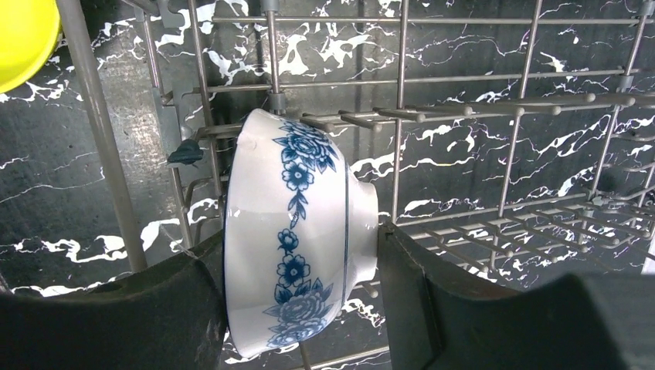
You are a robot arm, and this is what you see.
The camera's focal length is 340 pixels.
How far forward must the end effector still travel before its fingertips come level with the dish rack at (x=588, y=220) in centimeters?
14.0
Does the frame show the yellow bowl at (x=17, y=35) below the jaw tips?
no
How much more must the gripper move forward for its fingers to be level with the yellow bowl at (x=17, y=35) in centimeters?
10.8
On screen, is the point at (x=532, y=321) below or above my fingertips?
below
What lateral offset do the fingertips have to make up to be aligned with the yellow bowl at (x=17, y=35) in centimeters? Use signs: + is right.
-16.7
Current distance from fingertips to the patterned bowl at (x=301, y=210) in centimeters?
3.8
